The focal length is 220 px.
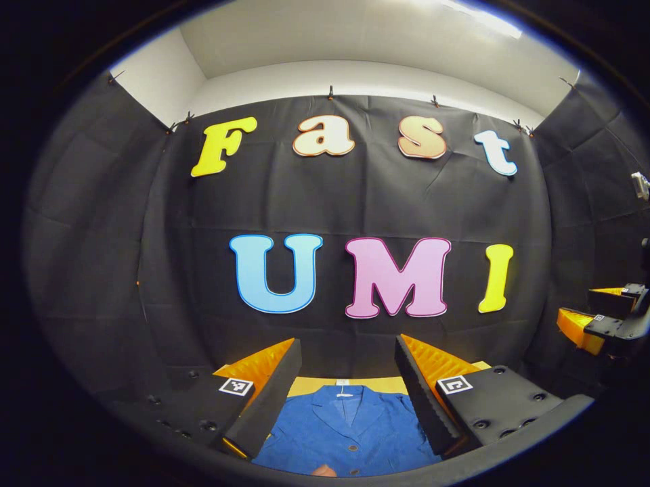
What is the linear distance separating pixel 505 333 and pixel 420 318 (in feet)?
1.34

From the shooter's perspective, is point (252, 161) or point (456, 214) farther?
point (252, 161)

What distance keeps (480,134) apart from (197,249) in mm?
1316

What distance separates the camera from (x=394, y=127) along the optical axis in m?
0.76

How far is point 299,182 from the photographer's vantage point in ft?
2.62

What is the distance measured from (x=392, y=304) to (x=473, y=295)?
302 millimetres

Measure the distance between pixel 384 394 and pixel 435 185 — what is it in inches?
34.01

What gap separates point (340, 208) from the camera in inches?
29.69

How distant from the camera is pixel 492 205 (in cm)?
59.4

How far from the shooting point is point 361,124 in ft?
2.55

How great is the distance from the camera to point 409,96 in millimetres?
847

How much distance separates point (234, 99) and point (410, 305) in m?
1.51

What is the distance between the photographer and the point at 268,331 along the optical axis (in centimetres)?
74.8

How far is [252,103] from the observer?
89.2 cm

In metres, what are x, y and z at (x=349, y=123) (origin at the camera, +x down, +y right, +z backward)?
(-0.586, 0.092, -0.793)

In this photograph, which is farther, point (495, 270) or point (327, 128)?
point (327, 128)

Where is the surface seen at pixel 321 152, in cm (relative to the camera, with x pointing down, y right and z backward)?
(-41.6, -1.9, -80.3)

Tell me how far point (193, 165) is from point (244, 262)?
2.044 ft

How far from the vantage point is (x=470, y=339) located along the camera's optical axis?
602mm

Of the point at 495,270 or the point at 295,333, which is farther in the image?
the point at 295,333

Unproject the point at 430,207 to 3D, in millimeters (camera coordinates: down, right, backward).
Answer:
(-144, 368, -684)
